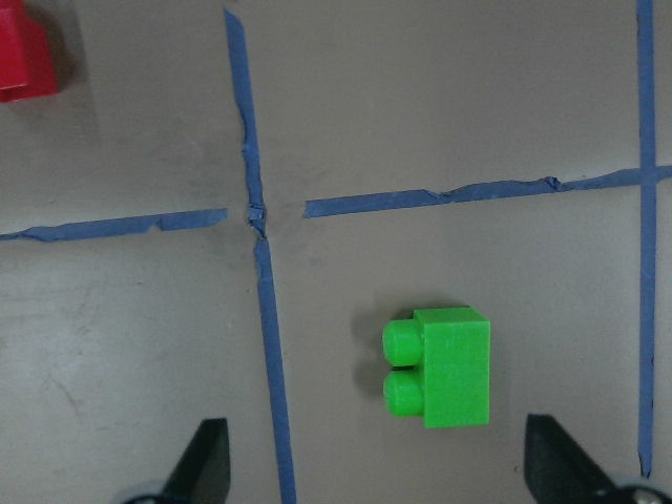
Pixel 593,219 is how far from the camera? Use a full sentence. Relative to the camera, pixel 593,219 sits at a depth of 294 millimeters.
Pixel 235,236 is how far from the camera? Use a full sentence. Relative to the camera, pixel 235,236 sits at a depth of 286 millimeters.
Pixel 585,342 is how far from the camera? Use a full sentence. Relative to the camera, pixel 585,342 sits at a depth of 305 millimeters.
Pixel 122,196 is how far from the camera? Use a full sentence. Relative to the camera, pixel 122,196 sits at a depth of 279 millimeters.
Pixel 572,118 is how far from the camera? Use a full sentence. Relative to the camera, pixel 572,118 sits at a depth of 284 millimeters.
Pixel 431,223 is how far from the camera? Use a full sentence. Relative to the camera, pixel 431,223 sits at a depth of 289 millimeters.
